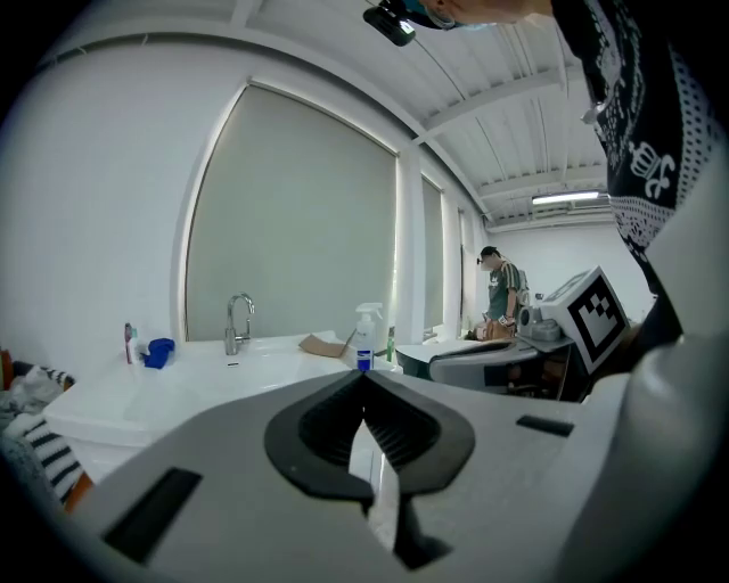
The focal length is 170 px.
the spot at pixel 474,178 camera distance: 230.6 centimetres
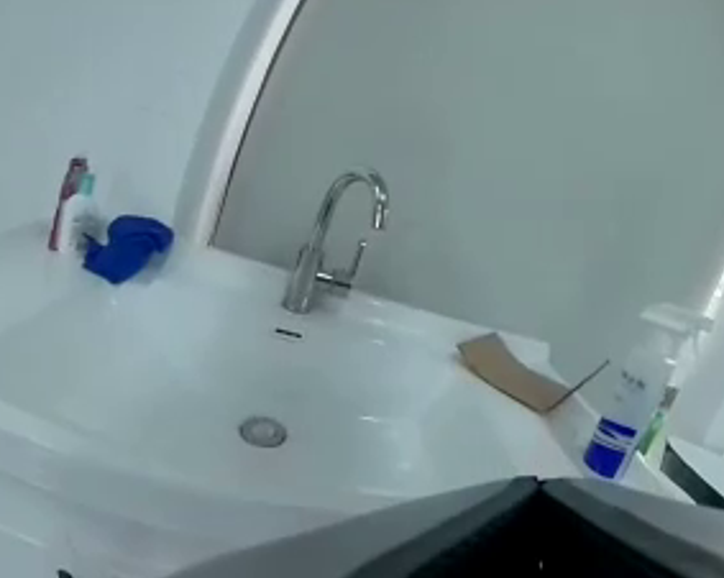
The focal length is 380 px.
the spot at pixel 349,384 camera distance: 59.0 centimetres
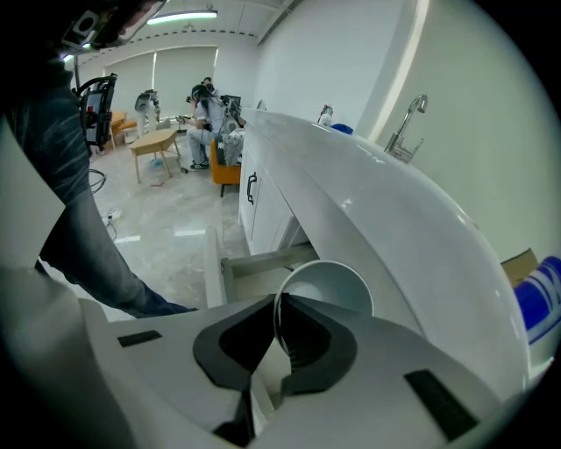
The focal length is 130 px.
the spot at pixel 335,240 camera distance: 15.0 centimetres
